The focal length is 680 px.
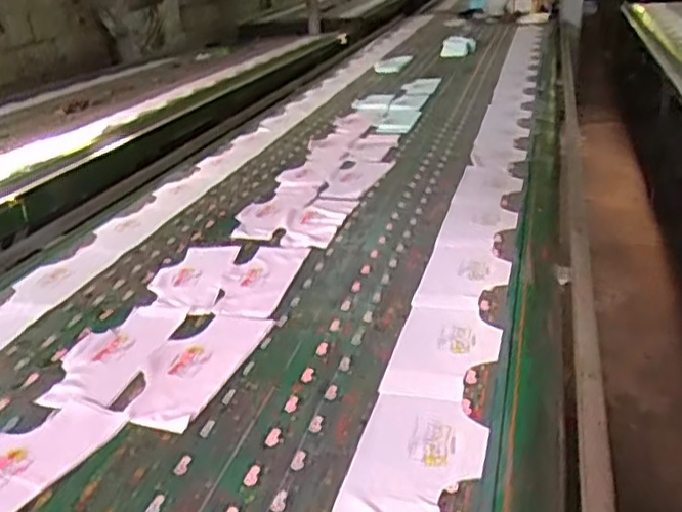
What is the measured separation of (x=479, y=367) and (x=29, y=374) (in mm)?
750

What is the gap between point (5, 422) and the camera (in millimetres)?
1031

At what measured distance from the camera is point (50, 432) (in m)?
0.997

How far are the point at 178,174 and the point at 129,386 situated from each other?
3.856 feet

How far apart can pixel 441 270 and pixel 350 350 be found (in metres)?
0.348

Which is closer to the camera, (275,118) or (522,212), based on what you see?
(522,212)

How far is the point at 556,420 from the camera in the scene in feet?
3.322

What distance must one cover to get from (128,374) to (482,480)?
59.5 cm

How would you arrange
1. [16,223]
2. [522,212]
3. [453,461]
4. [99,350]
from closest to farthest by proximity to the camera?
[453,461] < [99,350] < [522,212] < [16,223]

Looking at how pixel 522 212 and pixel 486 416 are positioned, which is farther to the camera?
pixel 522 212

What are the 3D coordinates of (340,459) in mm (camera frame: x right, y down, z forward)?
(-1, 269, 903)

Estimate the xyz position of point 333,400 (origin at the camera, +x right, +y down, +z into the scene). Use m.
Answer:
(-0.011, 0.213, 1.001)

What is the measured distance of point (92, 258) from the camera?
1617mm

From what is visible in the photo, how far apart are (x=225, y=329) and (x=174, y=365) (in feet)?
0.406

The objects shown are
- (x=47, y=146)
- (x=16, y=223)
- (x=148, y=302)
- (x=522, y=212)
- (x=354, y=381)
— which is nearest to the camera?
(x=354, y=381)

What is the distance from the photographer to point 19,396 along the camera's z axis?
1.094 m

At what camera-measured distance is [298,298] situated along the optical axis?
51.91 inches

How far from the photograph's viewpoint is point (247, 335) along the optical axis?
119.3 centimetres

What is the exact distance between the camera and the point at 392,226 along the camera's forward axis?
5.223ft

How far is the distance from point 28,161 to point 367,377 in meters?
1.965

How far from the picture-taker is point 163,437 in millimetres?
967

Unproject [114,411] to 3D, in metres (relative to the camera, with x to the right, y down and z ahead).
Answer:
(-0.343, 0.235, 1.033)
